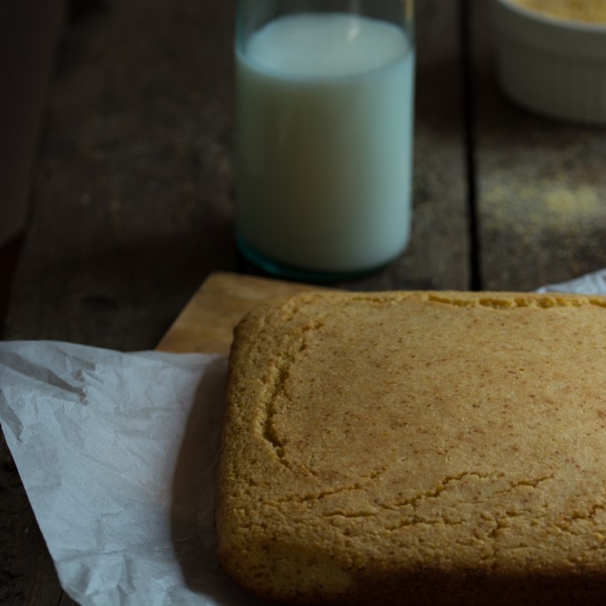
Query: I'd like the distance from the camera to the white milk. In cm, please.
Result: 69.0
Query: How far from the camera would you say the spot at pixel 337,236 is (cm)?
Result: 71.6
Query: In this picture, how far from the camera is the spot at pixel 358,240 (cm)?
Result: 72.1
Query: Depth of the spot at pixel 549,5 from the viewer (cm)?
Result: 81.4
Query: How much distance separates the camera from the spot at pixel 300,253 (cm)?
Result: 72.0
